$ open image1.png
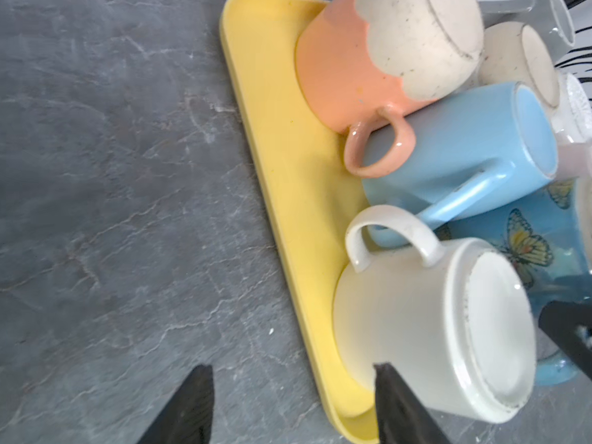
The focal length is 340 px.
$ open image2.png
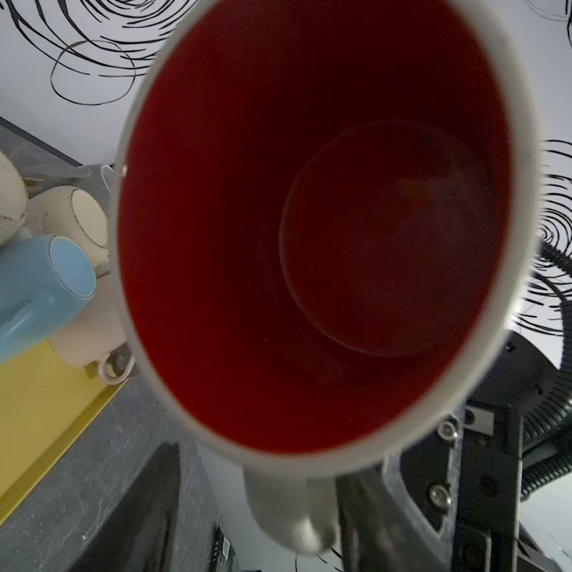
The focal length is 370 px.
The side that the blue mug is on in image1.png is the right.
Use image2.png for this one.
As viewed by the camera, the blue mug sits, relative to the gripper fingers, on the left.
